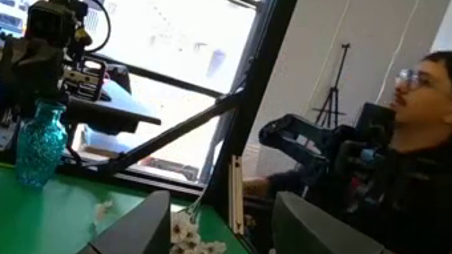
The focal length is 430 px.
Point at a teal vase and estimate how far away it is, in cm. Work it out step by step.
Pixel: (41, 141)
Edge pixels: (17, 142), (65, 147)
Apparent size = sqrt((65 - 17)**2 + (147 - 142)**2) = 48 px
Real size ~ 7.5 cm
Distance = focal length * real size / apparent size = 430 * 7.5 / 48 = 67.2 cm
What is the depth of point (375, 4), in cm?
335.5
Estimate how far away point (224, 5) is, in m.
3.536
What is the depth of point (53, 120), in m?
0.693
